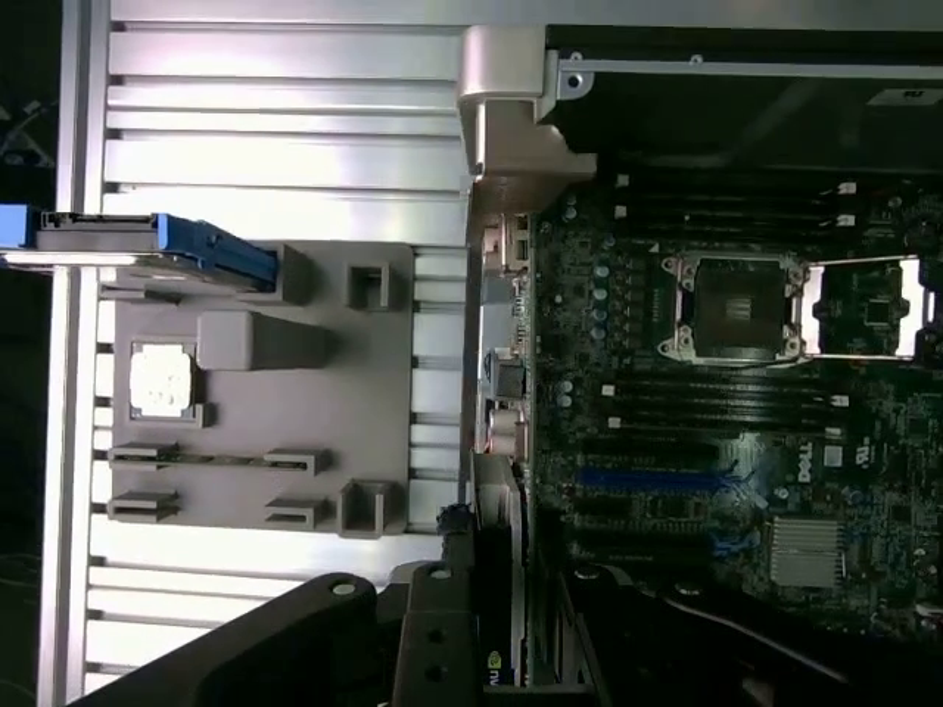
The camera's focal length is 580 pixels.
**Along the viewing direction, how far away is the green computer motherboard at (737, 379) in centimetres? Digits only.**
38.3

